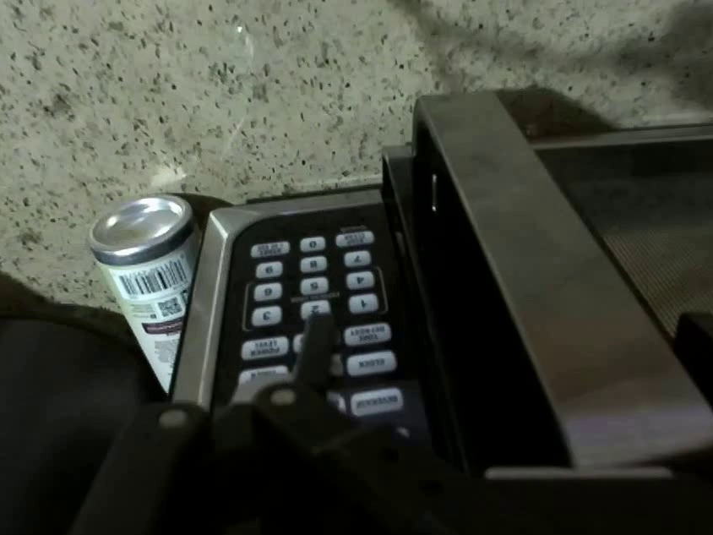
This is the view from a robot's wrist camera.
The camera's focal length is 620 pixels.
Query: what depth is point [167, 373] at
Result: Approx. 0.35m.
Query: How far is point [167, 373] located from point [66, 271]?
Result: Approx. 0.08m.
Query: Please report the distance between the lens and point [17, 298].
Result: Approx. 0.38m.
Query: Quick one: point [576, 505] or point [16, 488], which is farther out from the camera?
Result: Point [16, 488].
Query: point [66, 271] or point [427, 494] nearer to camera
Result: Point [427, 494].
